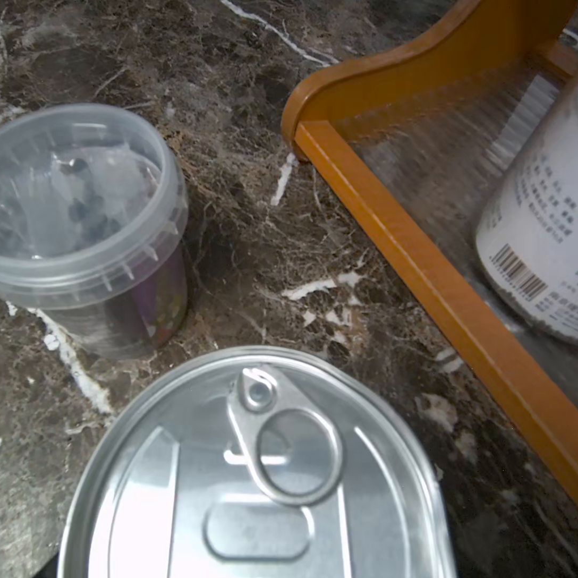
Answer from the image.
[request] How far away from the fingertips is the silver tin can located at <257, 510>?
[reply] I estimate 2.7 cm.
